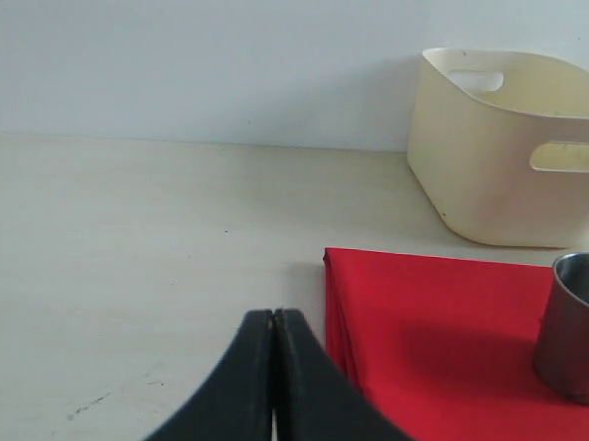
If a hook dragged the cup horizontally until it lined up with the picture's centre, would it move right or left? left
To drop the cup out of the shot soonest, which way should the camera pan, right or left? left
